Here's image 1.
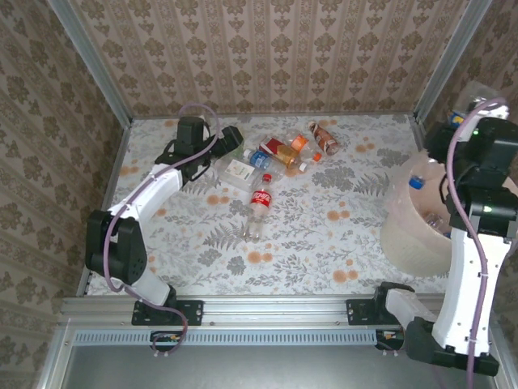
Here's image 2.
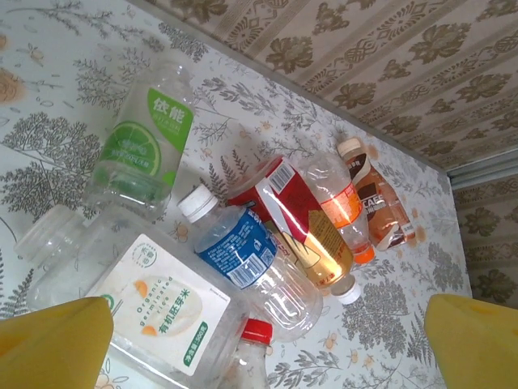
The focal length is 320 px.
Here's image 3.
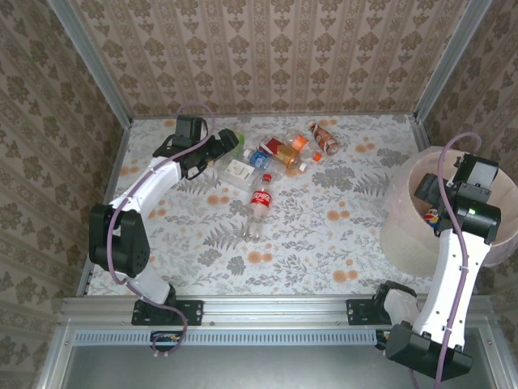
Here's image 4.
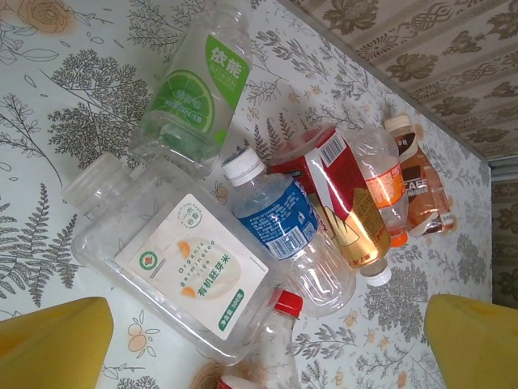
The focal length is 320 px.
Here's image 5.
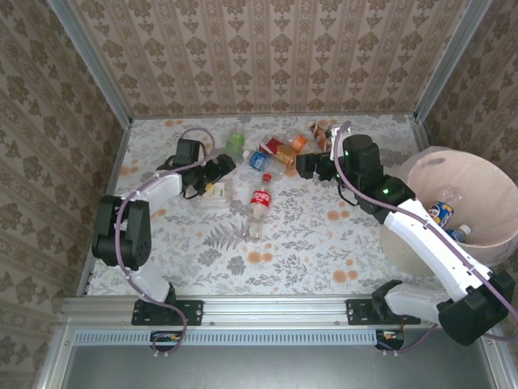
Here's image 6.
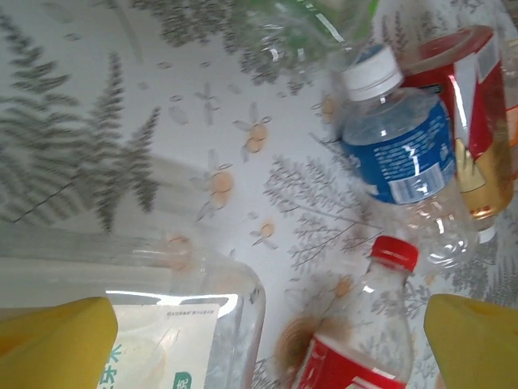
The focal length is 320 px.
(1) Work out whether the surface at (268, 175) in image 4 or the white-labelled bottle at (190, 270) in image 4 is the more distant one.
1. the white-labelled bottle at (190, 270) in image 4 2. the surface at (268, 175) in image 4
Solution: 2. the surface at (268, 175) in image 4
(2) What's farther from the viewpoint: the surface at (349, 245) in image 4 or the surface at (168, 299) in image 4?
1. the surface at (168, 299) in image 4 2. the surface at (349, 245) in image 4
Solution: 2. the surface at (349, 245) in image 4
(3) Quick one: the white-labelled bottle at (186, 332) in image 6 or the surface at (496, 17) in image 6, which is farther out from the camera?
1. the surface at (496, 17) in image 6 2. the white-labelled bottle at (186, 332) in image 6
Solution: 1. the surface at (496, 17) in image 6
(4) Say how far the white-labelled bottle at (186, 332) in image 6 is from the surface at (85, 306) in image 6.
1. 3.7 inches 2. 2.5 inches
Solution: 1. 3.7 inches
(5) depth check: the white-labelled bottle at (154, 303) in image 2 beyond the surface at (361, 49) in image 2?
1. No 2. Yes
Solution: 1. No
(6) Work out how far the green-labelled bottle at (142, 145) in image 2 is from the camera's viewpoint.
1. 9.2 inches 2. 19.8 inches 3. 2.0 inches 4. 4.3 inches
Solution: 1. 9.2 inches
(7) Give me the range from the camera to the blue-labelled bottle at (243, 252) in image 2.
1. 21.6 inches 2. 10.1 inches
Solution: 2. 10.1 inches
